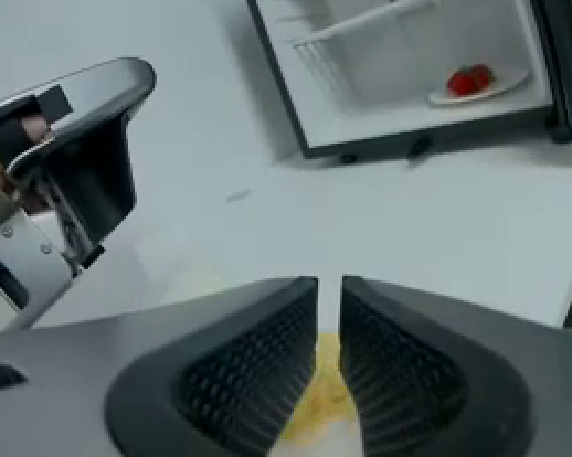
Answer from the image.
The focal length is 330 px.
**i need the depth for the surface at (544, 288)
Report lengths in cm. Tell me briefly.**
19.9 centimeters from the camera.

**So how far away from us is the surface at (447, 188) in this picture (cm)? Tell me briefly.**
Approximately 36.0 centimeters.

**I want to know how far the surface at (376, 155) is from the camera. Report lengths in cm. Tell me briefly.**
Around 53.6 centimeters.

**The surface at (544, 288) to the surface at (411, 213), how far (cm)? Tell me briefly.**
It comes to 17.4 centimeters.

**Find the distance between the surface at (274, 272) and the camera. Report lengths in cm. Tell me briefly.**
That's 37.3 centimeters.

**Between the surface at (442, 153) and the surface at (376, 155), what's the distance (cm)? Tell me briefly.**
I'd say 12.4 centimeters.

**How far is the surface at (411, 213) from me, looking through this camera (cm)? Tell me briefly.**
About 35.6 centimeters from the camera.

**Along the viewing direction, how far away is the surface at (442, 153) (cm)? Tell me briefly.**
I'd estimate 43.8 centimeters.

